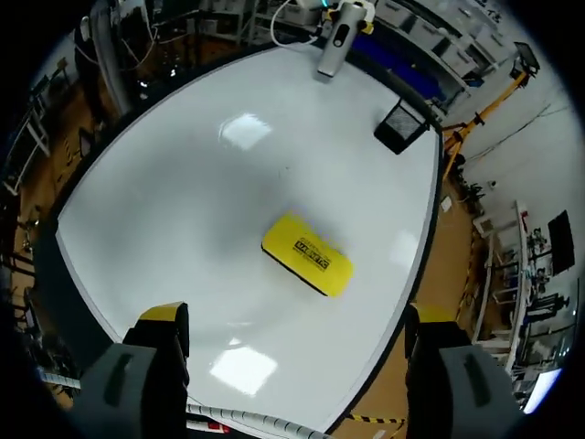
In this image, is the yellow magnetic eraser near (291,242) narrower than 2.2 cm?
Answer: No
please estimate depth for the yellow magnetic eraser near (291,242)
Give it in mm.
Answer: It's roughly 216 mm from the lens.
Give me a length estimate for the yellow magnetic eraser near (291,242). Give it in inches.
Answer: I make the yellow magnetic eraser near (291,242) about 4.3 in.
